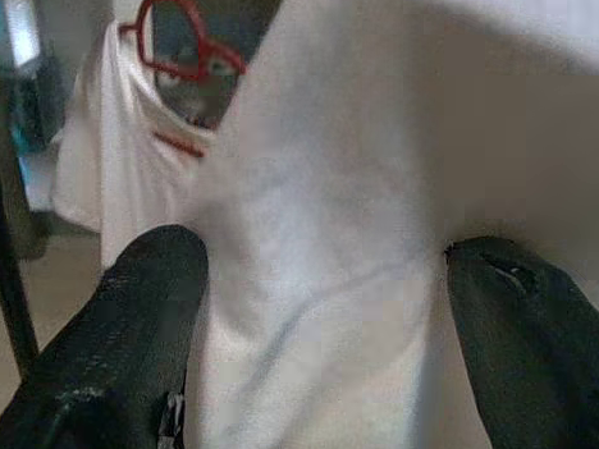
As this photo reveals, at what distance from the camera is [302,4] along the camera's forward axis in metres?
0.076

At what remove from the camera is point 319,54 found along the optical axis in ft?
0.262

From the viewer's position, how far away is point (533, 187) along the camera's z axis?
0.088m

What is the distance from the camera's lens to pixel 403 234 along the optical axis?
0.321ft

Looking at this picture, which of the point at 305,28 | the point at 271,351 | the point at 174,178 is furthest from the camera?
the point at 174,178

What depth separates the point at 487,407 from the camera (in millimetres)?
83

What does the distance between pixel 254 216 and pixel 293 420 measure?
4.6 centimetres

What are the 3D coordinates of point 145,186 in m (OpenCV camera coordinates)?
(-0.143, -0.035, 0.474)

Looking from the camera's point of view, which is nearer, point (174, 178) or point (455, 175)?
point (455, 175)

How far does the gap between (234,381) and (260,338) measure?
0.035 ft

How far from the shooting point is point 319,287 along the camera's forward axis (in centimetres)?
10.3

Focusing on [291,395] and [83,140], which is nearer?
[291,395]

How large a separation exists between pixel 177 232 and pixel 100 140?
42.5 cm

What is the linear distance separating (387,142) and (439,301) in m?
0.036

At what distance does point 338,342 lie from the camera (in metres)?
0.108

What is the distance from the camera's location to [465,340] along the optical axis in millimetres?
90

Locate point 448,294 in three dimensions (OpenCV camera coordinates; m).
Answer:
(0.028, 0.013, 0.099)

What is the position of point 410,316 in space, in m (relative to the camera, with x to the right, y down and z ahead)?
(0.022, 0.019, 0.106)

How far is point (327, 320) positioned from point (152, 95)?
0.378 m

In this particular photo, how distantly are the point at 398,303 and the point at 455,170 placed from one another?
0.031 meters

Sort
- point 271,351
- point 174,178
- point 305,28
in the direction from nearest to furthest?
point 305,28 < point 271,351 < point 174,178

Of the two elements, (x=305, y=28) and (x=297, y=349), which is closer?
(x=305, y=28)

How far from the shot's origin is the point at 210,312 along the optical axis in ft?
0.337
